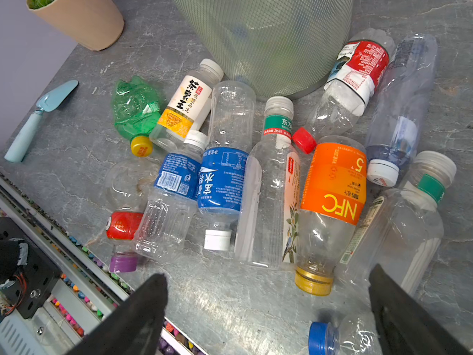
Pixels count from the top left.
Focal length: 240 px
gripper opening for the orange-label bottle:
6.3 cm
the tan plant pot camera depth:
47.9 cm
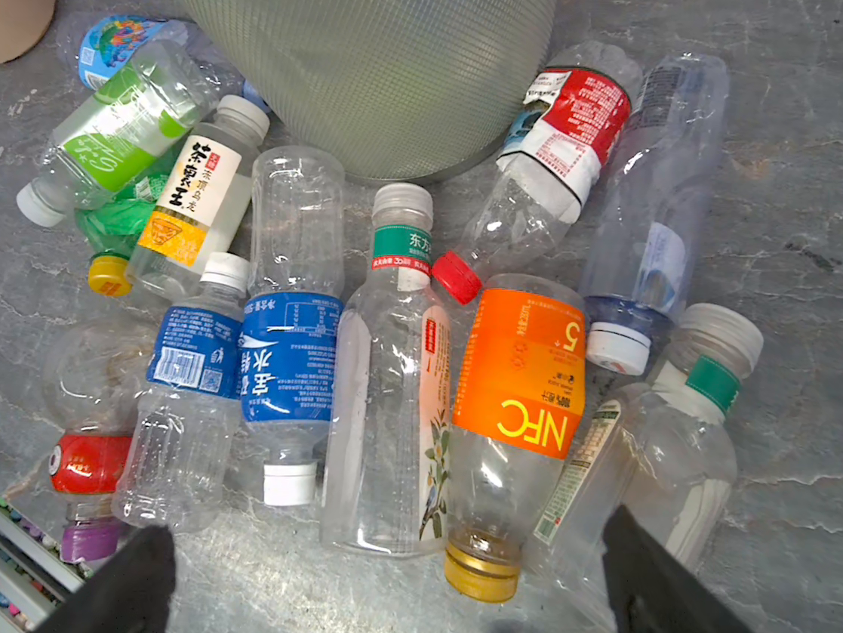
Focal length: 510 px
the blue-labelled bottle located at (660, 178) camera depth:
28.6 cm
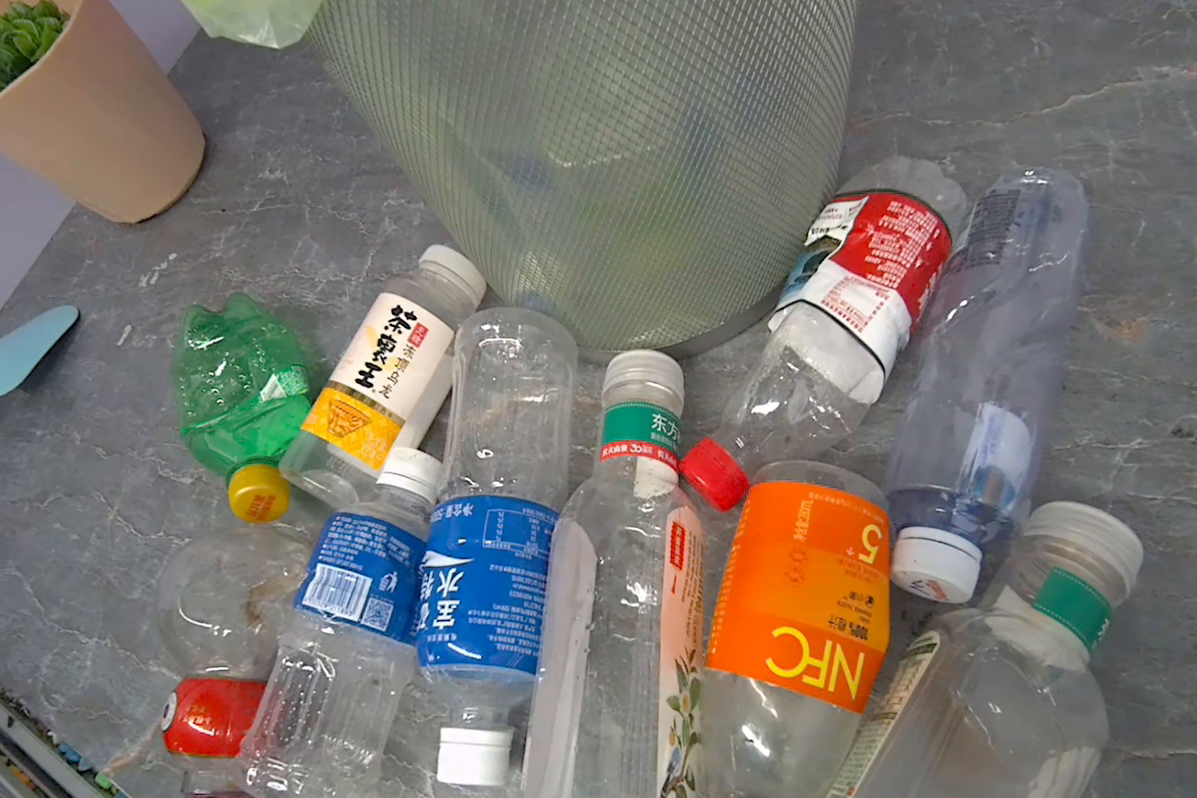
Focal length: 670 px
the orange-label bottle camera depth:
25.5 cm
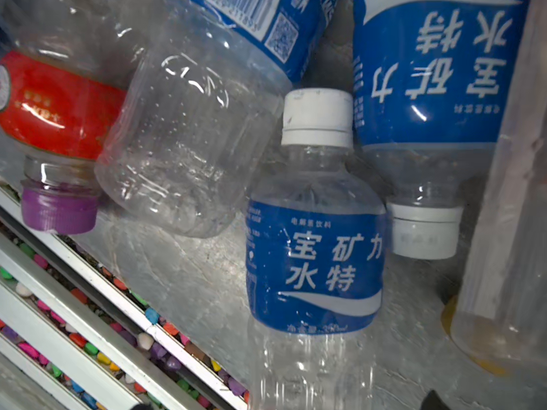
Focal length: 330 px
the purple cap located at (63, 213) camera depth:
16.0 cm
